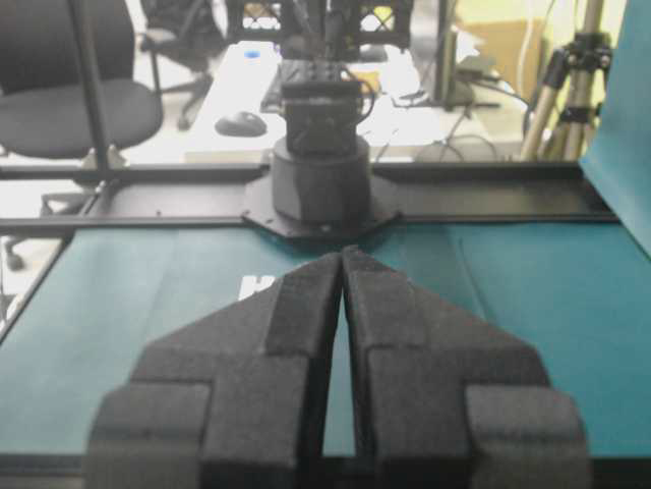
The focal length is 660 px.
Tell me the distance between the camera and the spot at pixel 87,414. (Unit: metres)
0.531 meters
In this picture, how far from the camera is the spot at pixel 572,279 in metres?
0.706 meters
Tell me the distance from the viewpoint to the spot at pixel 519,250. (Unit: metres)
0.760 meters
